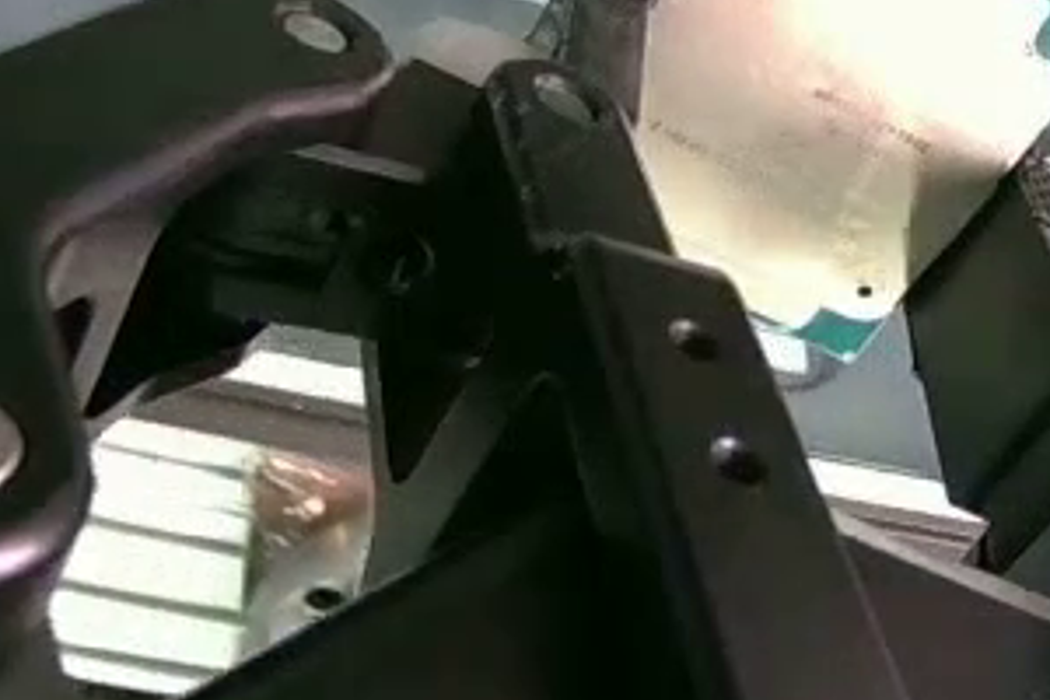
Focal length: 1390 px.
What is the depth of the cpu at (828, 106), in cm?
15.2
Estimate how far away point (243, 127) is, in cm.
9.5
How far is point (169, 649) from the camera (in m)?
0.444
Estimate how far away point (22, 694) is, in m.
0.064
